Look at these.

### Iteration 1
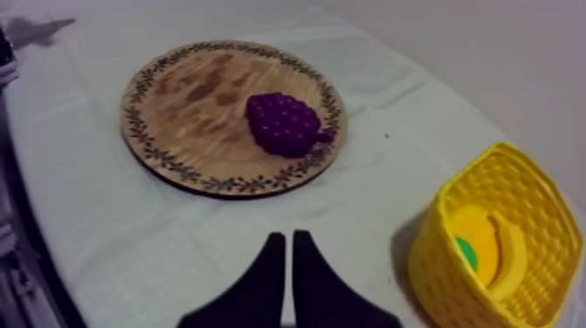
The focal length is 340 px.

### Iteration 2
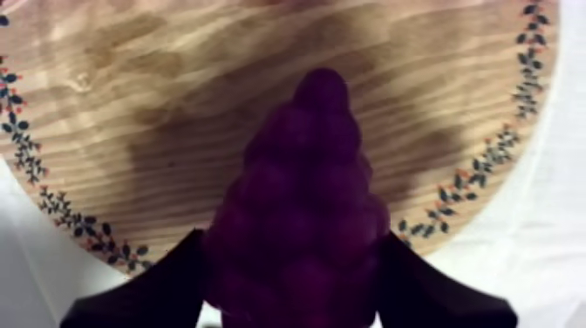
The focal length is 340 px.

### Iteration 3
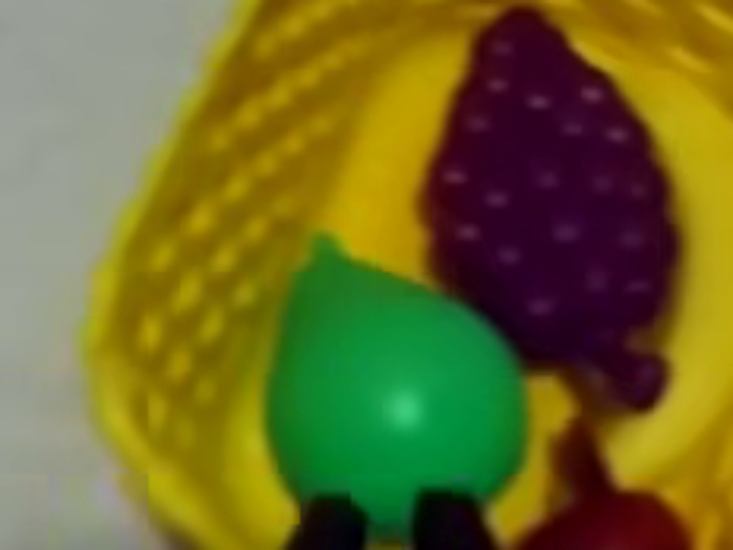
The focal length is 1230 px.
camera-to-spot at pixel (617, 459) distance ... 0.32 m.
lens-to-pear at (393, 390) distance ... 0.28 m.
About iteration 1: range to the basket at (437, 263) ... 0.27 m.
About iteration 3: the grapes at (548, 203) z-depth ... 0.31 m.
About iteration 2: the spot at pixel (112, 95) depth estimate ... 0.13 m.
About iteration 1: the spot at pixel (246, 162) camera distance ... 0.38 m.
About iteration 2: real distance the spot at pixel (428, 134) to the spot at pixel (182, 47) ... 0.12 m.
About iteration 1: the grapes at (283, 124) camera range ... 0.38 m.
